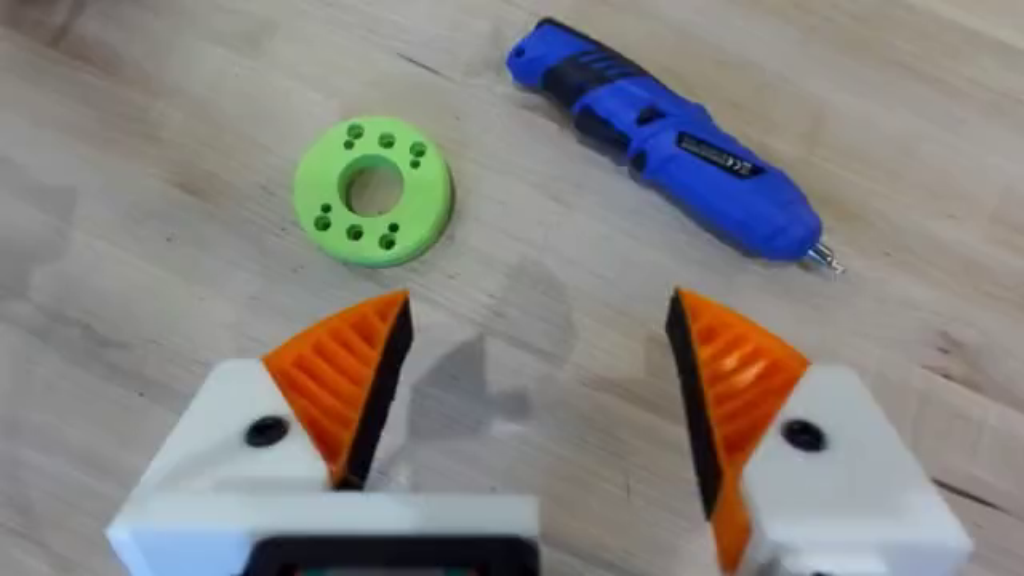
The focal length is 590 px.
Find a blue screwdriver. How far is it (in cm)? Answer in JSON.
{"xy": [664, 135], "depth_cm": 32.5}
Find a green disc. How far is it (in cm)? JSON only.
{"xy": [372, 191], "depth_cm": 35.2}
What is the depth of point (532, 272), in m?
0.349
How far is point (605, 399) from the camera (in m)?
0.337
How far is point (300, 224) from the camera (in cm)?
35.1
